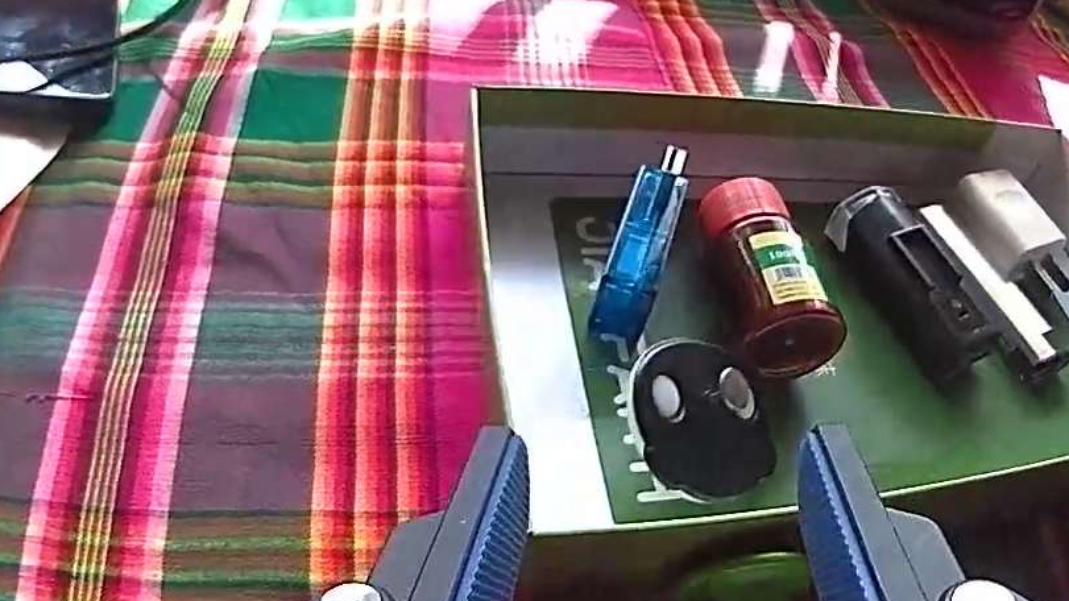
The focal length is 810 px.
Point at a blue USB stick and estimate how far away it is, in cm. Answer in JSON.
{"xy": [639, 253], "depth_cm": 22.4}
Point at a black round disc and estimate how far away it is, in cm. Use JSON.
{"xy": [701, 418], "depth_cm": 19.0}
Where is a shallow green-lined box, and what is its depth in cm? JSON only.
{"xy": [936, 457], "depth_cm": 22.4}
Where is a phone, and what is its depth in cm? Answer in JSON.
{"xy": [27, 16], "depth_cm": 24.2}
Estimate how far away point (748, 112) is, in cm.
27.3
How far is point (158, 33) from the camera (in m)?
0.28
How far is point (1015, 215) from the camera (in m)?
0.28
